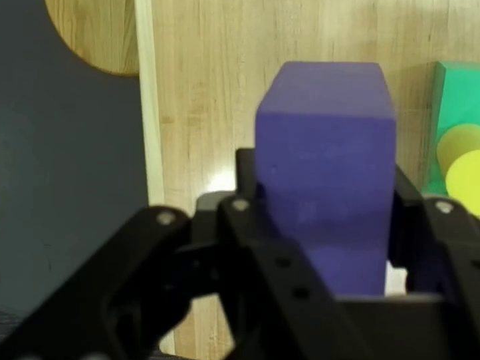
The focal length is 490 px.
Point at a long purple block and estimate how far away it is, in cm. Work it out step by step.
Location: (326, 118)
Endpoints: (257, 178), (393, 178)
Span in the image = 393 - 257 = 136 px
Real span ≈ 3.8 cm
Distance = focal length · real span / span in the image = 490 · 3.8 / 136 = 13.7 cm
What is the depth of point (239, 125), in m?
0.47
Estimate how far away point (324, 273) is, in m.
0.14
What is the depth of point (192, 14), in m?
0.47
